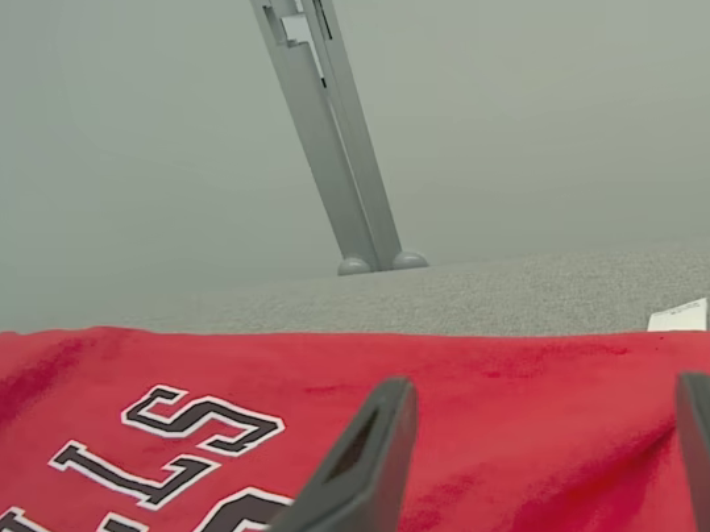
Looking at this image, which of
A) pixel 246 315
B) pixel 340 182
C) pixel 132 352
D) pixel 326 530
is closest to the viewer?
pixel 326 530

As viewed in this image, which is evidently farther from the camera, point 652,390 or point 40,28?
point 40,28

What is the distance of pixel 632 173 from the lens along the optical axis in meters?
0.64

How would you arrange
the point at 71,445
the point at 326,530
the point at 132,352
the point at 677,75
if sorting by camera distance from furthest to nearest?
the point at 677,75 > the point at 132,352 > the point at 71,445 > the point at 326,530

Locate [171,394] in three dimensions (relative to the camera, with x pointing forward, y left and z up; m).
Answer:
(0.308, 0.078, -0.057)

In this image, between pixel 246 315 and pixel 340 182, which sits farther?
pixel 340 182

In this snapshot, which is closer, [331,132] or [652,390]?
[652,390]

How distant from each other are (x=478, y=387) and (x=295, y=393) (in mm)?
84

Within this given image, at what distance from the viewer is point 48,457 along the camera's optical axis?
0.30 m

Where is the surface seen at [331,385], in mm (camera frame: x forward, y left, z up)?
(288, 10, -52)

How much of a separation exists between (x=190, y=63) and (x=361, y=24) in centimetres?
18.6

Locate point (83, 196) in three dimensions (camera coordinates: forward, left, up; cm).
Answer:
(85.3, 30.2, 7.5)

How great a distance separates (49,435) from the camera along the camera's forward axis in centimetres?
30.9

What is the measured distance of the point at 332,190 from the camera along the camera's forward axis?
0.75m

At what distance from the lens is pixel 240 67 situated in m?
0.72

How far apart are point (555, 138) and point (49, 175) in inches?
22.64

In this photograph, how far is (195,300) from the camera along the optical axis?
0.47 metres

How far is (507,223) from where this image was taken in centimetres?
70.5

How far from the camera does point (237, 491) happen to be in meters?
0.26

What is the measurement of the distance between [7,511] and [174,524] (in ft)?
0.23

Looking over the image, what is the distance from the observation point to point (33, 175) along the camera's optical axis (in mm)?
859

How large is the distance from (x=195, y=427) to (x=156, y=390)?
0.03 m

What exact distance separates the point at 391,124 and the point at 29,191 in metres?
0.45
